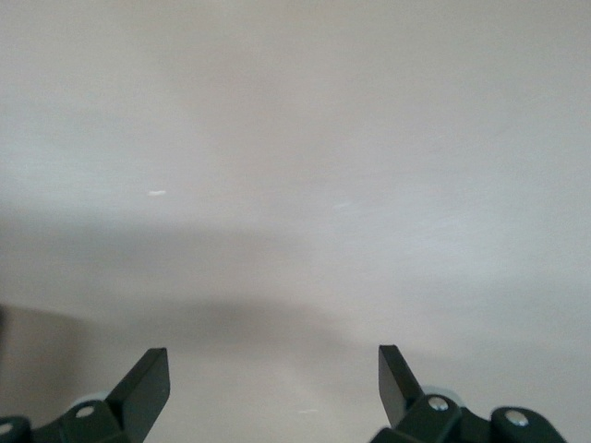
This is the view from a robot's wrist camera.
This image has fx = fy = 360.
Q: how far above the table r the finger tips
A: roughly 0.100 meters
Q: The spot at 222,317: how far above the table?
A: roughly 0.000 meters
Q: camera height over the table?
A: roughly 0.266 meters
